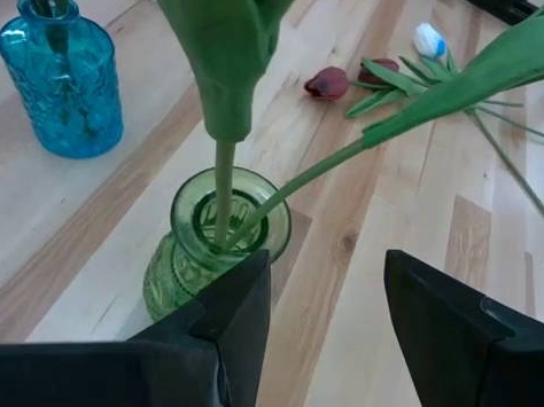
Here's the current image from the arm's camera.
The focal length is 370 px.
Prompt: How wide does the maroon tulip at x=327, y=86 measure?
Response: around 4.0 cm

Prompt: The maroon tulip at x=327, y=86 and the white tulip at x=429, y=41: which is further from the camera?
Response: the white tulip

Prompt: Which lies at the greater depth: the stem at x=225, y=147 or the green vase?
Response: the green vase

